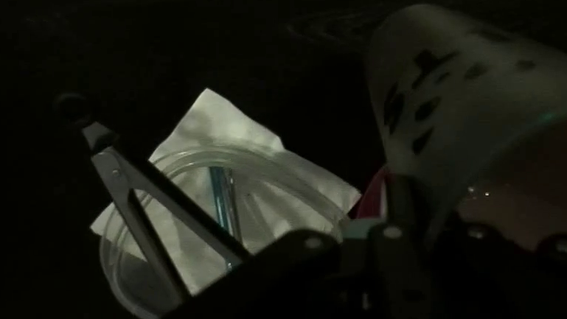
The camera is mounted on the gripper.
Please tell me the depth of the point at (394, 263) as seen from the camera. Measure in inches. Its depth is about 4 in.
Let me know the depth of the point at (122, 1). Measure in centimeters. 39 cm.
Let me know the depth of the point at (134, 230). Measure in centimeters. Maybe 35 cm.
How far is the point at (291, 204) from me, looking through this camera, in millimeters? Around 460 mm.
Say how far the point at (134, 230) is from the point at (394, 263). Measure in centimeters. 27 cm or so.
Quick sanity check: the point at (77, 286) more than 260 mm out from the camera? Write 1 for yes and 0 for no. 1
